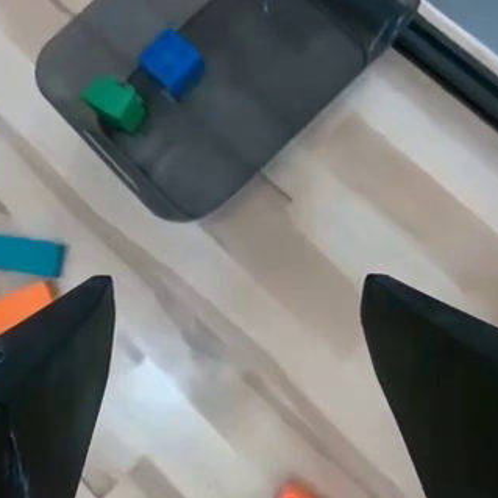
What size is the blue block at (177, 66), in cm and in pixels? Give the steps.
Real span ≈ 4.3 cm
Edge pixels: (150, 42), (196, 84)
Span in pixels = sqrt((196 - 150)^2 + (84 - 42)^2) = 62 px
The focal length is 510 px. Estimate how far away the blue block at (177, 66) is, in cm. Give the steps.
Depth = focal length * real span / span in pixels = 510 * 4.3 / 62 = 35.4 cm
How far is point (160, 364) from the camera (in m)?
0.340
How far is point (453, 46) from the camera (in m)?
0.335
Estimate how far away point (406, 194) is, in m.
0.340
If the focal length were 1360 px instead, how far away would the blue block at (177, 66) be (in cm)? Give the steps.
Depth = focal length * real span / span in pixels = 1360 * 4.3 / 62 = 94.3 cm
